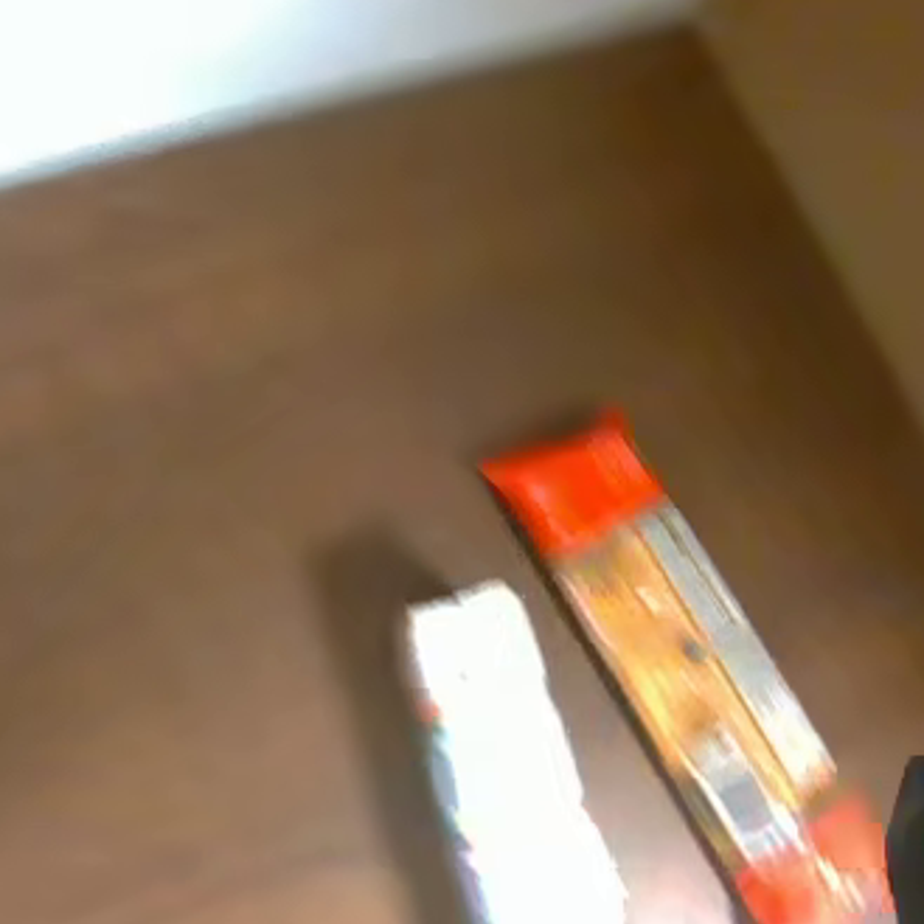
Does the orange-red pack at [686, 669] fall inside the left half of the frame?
No.

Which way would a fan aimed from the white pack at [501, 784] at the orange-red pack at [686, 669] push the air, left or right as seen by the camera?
Right.

